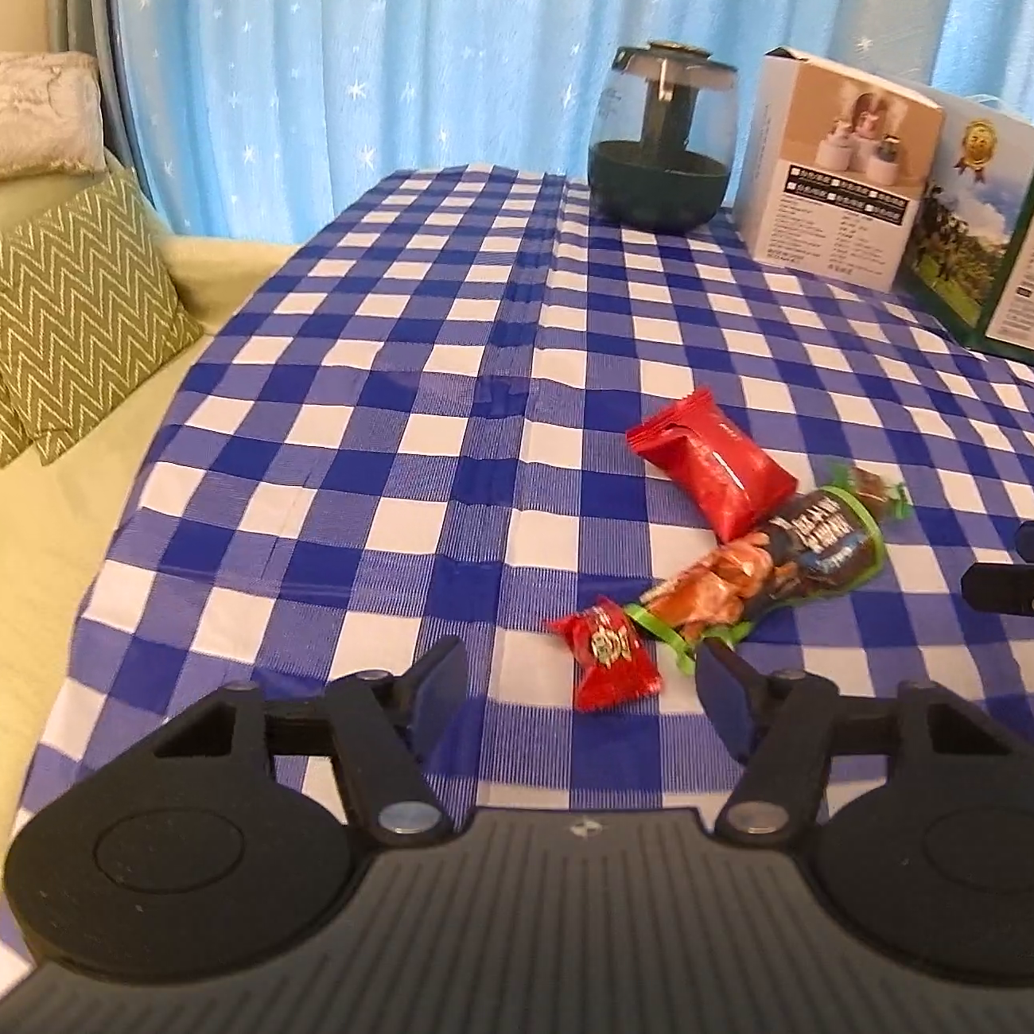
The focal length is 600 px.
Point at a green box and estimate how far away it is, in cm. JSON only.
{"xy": [1017, 217], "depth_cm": 31.8}
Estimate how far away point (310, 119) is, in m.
0.741
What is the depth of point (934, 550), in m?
0.248
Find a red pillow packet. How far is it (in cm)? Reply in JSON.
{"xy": [734, 483], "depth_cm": 23.2}
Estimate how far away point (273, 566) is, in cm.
20.2
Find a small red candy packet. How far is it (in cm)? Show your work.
Position in the image: (620, 673)
Edge pixels: (588, 608), (621, 703)
Size in pixels = sqrt((621 - 588)^2 + (703 - 608)^2) = 101 px
Real size ≈ 3.2 cm
Distance = focal length * real size / size in pixels = 600 * 3.2 / 101 = 19.0 cm
